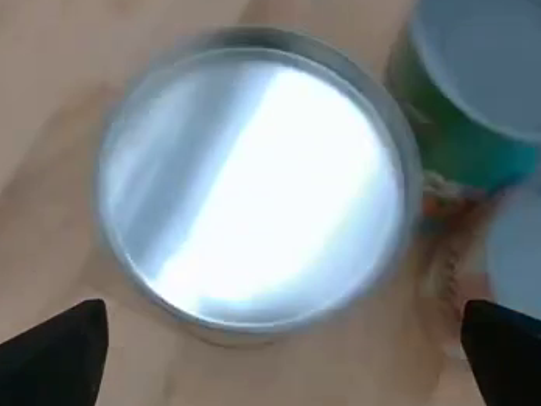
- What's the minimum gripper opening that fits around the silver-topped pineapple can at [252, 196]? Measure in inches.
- 2.5 in
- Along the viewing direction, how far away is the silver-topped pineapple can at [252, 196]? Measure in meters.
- 0.104 m
